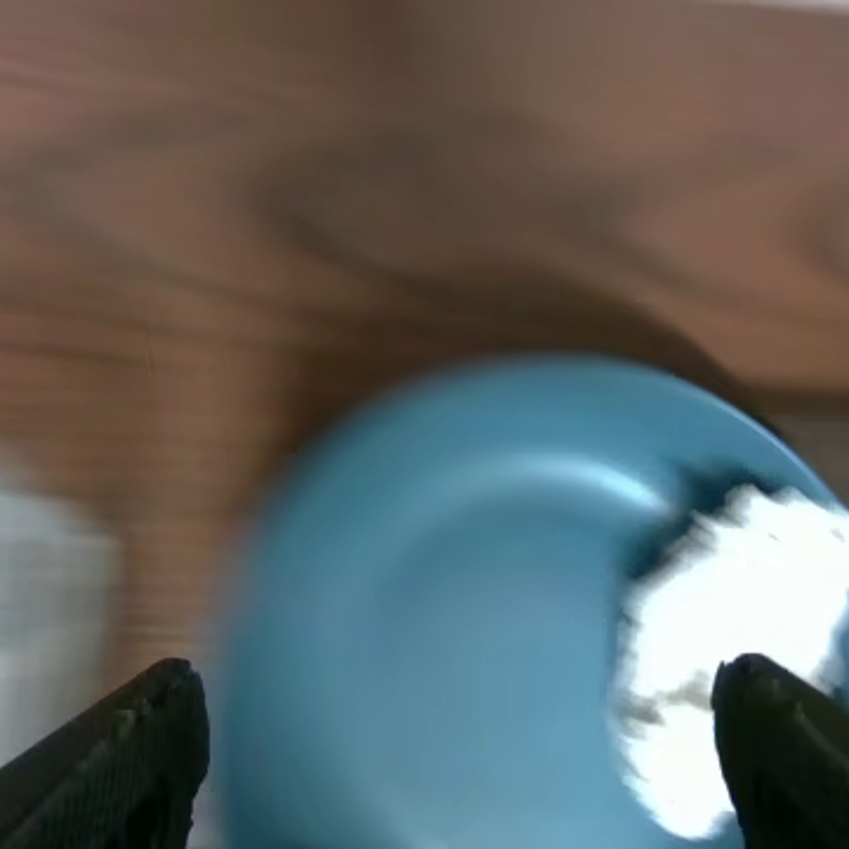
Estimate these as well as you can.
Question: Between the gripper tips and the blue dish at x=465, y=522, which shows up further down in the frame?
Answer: the gripper tips

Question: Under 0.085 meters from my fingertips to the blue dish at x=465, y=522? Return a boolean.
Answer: false

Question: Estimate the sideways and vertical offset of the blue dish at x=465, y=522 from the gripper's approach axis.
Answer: right by 0.004 meters; down by 0.068 meters

